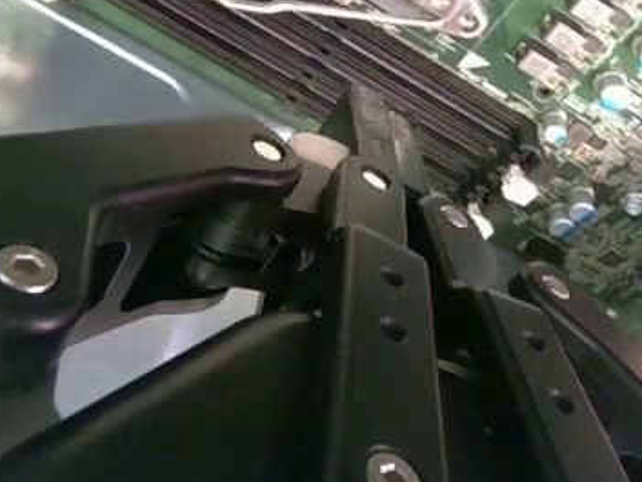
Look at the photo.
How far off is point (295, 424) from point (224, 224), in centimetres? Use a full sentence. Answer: The distance separating point (224, 224) and point (295, 424) is roughly 4.1cm.
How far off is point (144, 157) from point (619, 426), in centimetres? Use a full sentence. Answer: The distance separating point (619, 426) and point (144, 157) is roughly 7.8cm.
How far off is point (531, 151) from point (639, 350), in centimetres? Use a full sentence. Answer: The distance separating point (639, 350) and point (531, 151) is roughly 10.5cm.
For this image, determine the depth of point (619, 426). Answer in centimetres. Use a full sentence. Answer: From the lens, point (619, 426) is about 10.7cm away.
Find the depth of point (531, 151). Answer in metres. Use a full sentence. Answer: The camera sees point (531, 151) at a depth of 0.211m.
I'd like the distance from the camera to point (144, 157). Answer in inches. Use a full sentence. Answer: The range from the camera to point (144, 157) is 3.8in.
